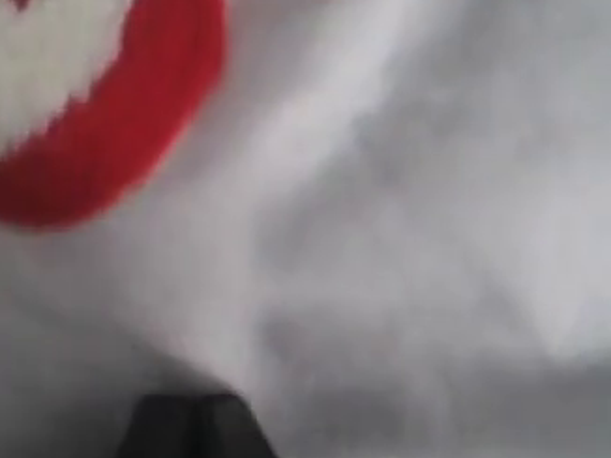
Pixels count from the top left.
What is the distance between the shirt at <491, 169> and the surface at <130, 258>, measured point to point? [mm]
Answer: approx. 47 millimeters
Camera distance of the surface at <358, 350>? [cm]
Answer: approx. 12.3 centimeters
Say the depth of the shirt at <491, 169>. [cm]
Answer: approx. 12.2 centimeters
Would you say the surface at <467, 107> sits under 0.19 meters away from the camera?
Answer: yes
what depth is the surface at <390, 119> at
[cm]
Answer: approx. 12.1 centimeters
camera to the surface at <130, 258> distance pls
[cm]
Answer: approx. 11.2 centimeters
